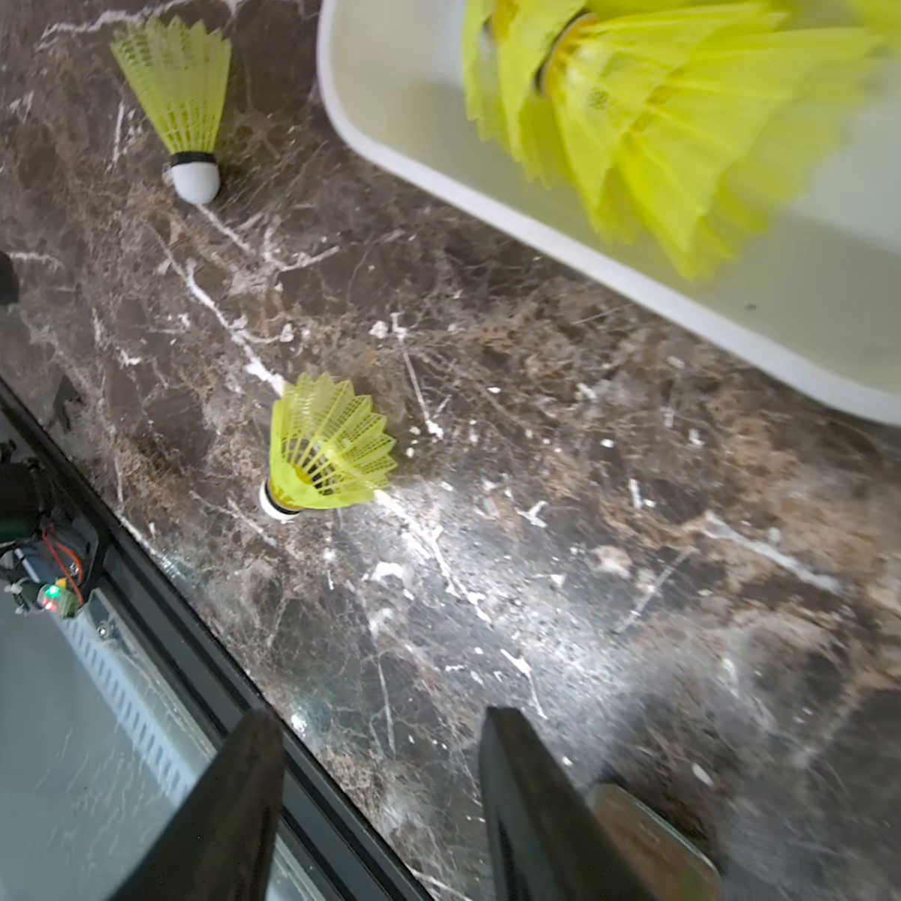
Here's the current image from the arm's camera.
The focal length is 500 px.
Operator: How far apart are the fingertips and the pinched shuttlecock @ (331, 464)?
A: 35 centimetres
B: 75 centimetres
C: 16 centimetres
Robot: C
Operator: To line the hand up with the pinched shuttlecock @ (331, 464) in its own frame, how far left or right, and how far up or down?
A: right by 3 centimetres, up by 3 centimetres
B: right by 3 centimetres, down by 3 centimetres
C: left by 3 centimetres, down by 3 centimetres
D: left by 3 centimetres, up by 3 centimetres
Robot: C
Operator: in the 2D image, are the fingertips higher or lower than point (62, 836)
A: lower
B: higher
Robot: B
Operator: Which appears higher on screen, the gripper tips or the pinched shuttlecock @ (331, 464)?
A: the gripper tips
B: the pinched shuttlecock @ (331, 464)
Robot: B
